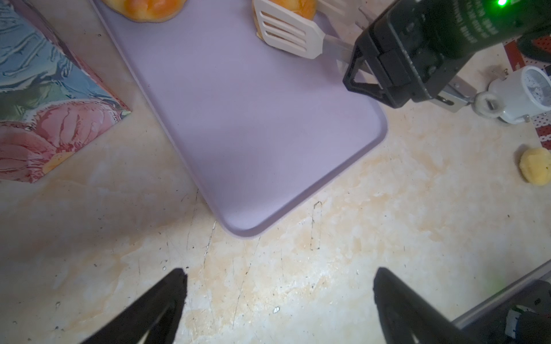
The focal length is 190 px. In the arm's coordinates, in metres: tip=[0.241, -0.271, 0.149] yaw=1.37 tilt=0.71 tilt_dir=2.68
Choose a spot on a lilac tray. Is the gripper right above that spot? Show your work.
Lilac tray: at (253, 119)
Going straight down, the gripper lands at: (251, 243)
Offset right in the image ≈ -0.002 m
Offset up in the image ≈ 0.141 m
Image right, in the arm's axes = (cos(yaw), sin(yaw)) = (cos(1.37), sin(1.37)) = (0.199, 0.980)
Image up, in the arm's axes = (-sin(yaw), cos(yaw)) = (-0.980, 0.199)
Move = offset right * image right + offset up * image up = -0.002 * (0.199, 0.980) + 0.141 * (-0.980, 0.199) = (-0.139, 0.026) m
Target = tip + move = (0.241, -0.271) + (-0.139, 0.026) = (0.102, -0.245) m
Distance to move = sqrt((-0.139)^2 + 0.026^2) = 0.141 m
Lined up (within 0.02 m)? 0.141 >= 0.02, so no
